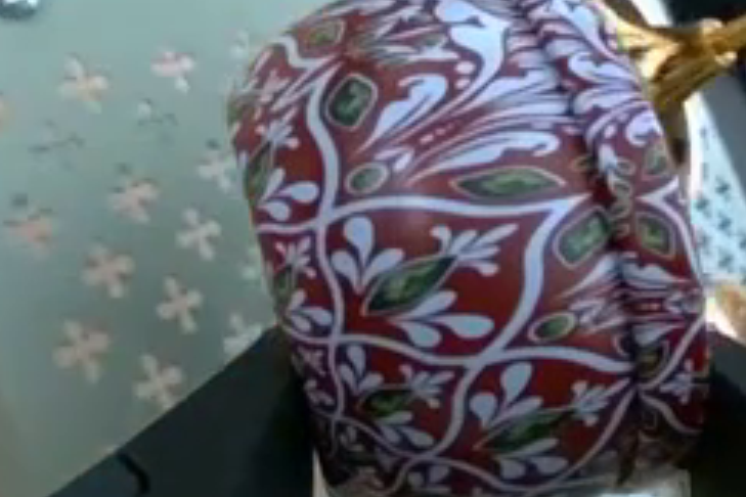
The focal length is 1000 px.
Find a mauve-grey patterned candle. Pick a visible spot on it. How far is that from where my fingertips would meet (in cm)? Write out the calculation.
Where the fingertips would meet: at (513, 375), depth: about 10.9 cm
Mauve-grey patterned candle: at (468, 243), depth: about 8.5 cm
Forward = object depth - fingertip depth = 8.5 - 10.9 = -2.4 cm
Right of the fingertips: about -0.6 cm
Down from the fingertips: about -1.5 cm
Straight-line distance = sqrt(forward^2 + right^2 + down^2) = sqrt((-2.4)^2 + (-0.6)^2 + (-1.5)^2) = 2.9 cm
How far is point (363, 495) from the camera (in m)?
0.092
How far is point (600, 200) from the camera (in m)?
0.086
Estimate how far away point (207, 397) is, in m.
0.086
